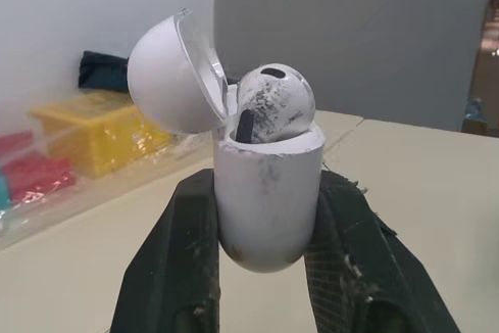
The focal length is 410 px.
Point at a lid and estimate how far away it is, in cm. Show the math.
Pixel: (177, 77)
Edges: (151, 30), (201, 131)
Size in pixels = sqrt((201 - 151)^2 + (131 - 30)^2) = 113 px
True size ≈ 2.0 cm
Distance = focal length * true size / size in pixels = 410 * 2.0 / 113 = 7.3 cm
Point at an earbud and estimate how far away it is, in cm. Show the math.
Pixel: (277, 100)
Edges: (237, 103), (314, 104)
Size in pixels = sqrt((314 - 237)^2 + (104 - 103)^2) = 77 px
True size ≈ 1.4 cm
Distance = focal length * true size / size in pixels = 410 * 1.4 / 77 = 7.5 cm
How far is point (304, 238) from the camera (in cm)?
7.6
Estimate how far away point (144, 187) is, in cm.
48.1
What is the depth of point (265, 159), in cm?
6.7
